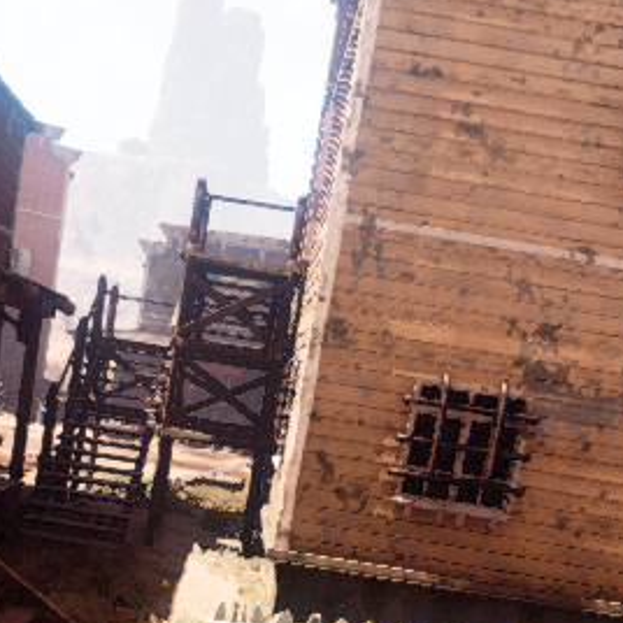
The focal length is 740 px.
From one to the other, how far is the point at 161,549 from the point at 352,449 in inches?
181

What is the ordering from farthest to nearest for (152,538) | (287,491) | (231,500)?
(231,500) > (152,538) > (287,491)

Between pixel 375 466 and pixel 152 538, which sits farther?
pixel 152 538

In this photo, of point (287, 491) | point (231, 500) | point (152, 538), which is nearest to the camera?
point (287, 491)

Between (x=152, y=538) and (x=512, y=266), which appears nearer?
(x=512, y=266)

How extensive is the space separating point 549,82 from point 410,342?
328 centimetres

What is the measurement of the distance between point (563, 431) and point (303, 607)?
3814 mm

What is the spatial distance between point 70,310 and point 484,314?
5662mm

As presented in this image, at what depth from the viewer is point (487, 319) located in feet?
30.1

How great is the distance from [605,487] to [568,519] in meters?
0.59

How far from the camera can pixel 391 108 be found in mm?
9300

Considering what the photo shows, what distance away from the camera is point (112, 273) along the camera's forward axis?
79.6m

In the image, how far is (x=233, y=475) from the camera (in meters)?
22.5

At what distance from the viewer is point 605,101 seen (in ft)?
31.2

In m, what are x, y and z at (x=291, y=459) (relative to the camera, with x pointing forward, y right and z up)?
(8.79, -0.25, -1.82)

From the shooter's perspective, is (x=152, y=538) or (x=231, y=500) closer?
(x=152, y=538)

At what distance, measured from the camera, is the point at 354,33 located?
11.1 meters

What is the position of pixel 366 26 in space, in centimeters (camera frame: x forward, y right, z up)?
(934, 55, 304)

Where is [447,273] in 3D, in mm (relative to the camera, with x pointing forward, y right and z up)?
(9191, 1549, 341)

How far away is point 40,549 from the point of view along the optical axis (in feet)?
32.6

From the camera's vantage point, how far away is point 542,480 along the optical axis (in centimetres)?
905

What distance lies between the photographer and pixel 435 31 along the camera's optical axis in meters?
9.42

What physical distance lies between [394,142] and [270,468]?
631cm
